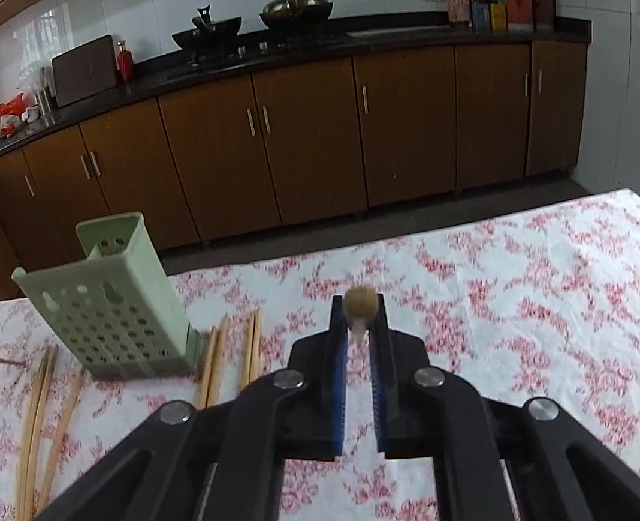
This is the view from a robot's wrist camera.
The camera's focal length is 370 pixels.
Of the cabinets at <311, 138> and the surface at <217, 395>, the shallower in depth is the surface at <217, 395>.
